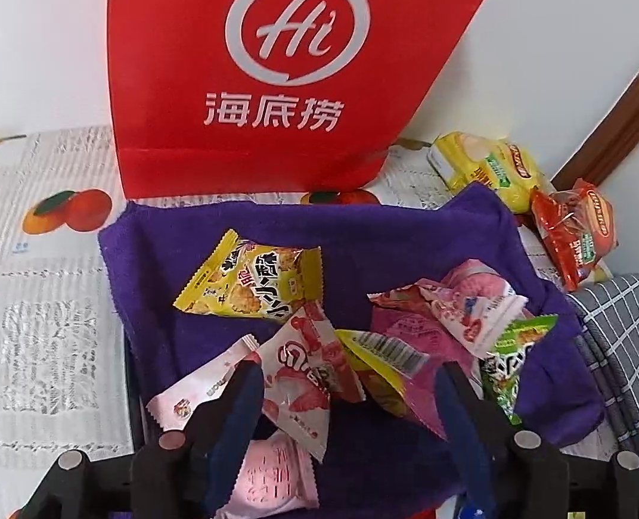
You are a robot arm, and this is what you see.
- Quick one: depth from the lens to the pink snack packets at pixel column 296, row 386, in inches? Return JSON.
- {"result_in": 7.2}
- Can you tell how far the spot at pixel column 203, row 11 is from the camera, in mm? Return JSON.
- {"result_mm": 160}
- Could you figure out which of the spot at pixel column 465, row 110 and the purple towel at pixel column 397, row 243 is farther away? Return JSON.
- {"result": "spot at pixel column 465, row 110"}
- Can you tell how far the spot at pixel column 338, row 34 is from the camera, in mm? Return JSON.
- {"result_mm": 191}
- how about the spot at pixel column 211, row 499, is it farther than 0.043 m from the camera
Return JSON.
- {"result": true}
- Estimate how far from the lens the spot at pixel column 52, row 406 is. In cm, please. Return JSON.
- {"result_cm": 16.1}
